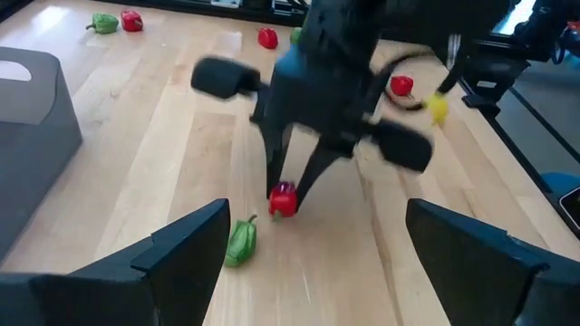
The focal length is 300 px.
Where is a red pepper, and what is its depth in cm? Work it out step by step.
Position in the image: (283, 195)
Opposite edges: (282, 182), (282, 215)
Size in pixels = 215 - 182 = 33 px
True size ≈ 2.8 cm
Depth = focal length × true size / size in pixels = 300 × 2.8 / 33 = 25.5 cm
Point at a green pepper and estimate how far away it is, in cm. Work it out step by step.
Position in the image: (240, 250)
Opposite edges: (237, 267), (246, 221)
Size in pixels = √((246 - 237)² + (267 - 221)²) = 47 px
True size ≈ 3.5 cm
Depth = focal length × true size / size in pixels = 300 × 3.5 / 47 = 22.3 cm
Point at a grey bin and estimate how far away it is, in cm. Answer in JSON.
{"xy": [41, 139], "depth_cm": 23.3}
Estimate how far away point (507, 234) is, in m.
0.074
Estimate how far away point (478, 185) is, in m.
0.342
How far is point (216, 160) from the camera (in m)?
0.307
